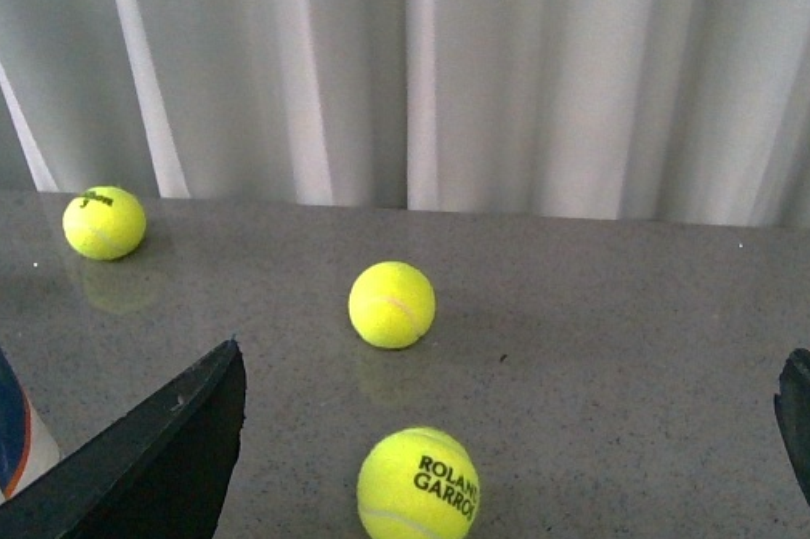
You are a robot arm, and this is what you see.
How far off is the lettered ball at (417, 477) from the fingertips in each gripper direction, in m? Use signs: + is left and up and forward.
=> [0.024, -0.214, 0.145]
